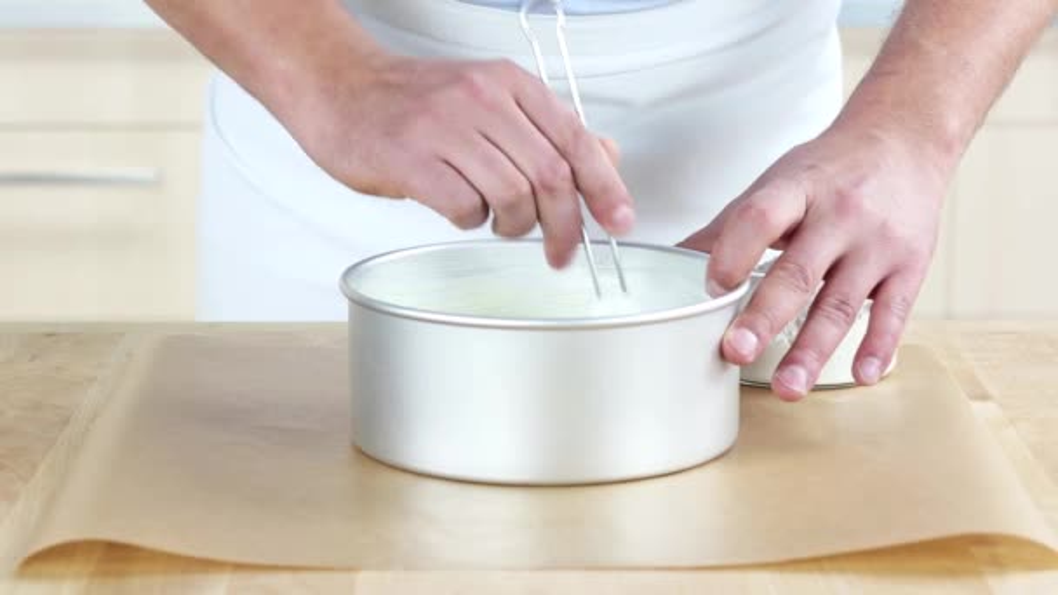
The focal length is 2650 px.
physical length of the round cake pan = 0.7 feet.
depth at the round cake pan = 4.4 feet.
